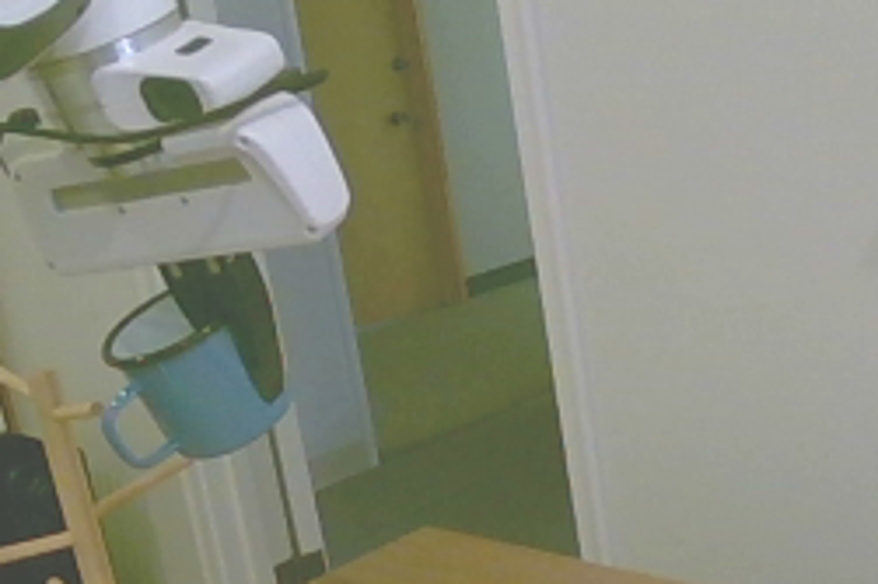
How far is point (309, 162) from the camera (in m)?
0.704
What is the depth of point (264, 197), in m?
0.712
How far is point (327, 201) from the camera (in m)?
0.712
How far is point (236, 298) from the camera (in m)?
0.768
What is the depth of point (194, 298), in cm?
77.9
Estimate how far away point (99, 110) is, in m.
0.686
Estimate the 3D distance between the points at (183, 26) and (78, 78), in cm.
6.2
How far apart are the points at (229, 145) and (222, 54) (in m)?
0.045
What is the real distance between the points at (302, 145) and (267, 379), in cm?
15.8
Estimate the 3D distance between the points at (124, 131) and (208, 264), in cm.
9.4
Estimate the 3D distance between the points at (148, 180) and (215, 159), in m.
0.049
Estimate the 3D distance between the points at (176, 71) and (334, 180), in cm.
9.4
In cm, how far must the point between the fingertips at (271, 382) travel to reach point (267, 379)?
1.7
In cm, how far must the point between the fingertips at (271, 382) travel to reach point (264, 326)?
4.0
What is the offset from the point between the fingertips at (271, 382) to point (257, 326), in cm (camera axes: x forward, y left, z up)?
-3.0, 0.0, 3.2
